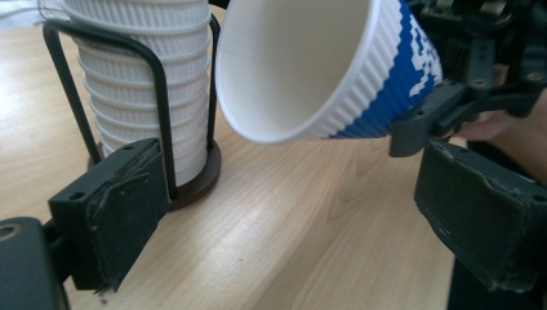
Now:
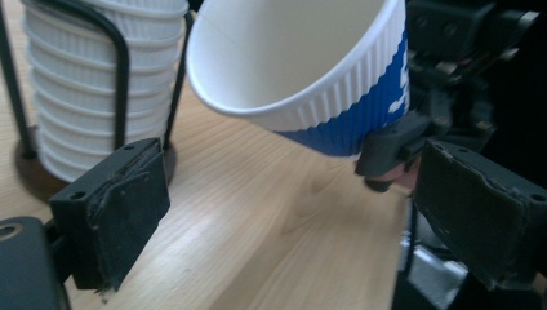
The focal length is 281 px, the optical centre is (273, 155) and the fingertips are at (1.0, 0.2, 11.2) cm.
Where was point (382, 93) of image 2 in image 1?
[400, 81]
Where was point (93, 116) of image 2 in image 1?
[143, 130]
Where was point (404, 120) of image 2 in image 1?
[433, 95]
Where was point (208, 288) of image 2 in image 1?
[261, 275]
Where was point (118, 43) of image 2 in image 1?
[152, 63]
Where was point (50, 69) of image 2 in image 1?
[104, 94]
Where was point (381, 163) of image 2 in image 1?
[412, 145]
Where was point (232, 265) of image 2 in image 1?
[282, 253]
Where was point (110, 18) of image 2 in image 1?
[144, 42]
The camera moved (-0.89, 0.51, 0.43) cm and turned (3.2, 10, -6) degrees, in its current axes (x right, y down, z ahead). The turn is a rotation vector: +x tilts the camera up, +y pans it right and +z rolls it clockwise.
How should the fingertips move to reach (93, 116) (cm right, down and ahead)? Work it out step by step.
Match in image 1: (143, 130)
Lens distortion: small, but the parallax is too slight for a reliable depth
Depth by eye ≈ 15.7 cm
Right of the camera = (x - centre x) × depth / focal length = (93 - 273) × 15.7 / 281 = -10.1 cm
Down from the camera = (y - centre y) × depth / focal length = (116 - 155) × 15.7 / 281 = -2.2 cm
Offset = (right, down, depth) - fingertips = (-10.1, -2.2, 15.7) - (1.0, 0.2, 11.2) = (-11.1, -2.4, 4.5) cm
Would the fingertips close on that exact spot? no
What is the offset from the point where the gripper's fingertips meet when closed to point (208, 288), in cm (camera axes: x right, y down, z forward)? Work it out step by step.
Match in image 1: (261, 275)
Lens distortion: small
With the camera's turn undone = (261, 275) rotated by (-3.2, -10, 6) degrees = (196, 293)
Disparity in x = 196 - 208 = -12 px
Pixels from centre = 196 - 273 = -77 px
Depth = (focal length × move right - pixels from centre × move ahead) / disparity = (281 × (-0.89) - (-77) × 0.43) / (-12) = (-250.09 - (-33.11)) / (-12) = -216.98 / (-12) = 18.1 cm
Right of the camera = (x - centre x) × depth / focal length = (208 - 273) × 18.1 / 281 = -4.2 cm
Down from the camera = (y - centre y) × depth / focal length = (288 - 155) × 18.1 / 281 = 8.6 cm
Offset = (right, down, depth) - fingertips = (-4.2, 8.6, 18.1) - (1.0, 0.2, 11.2) = (-5.2, 8.4, 6.9) cm
Would the fingertips close on that exact spot? no
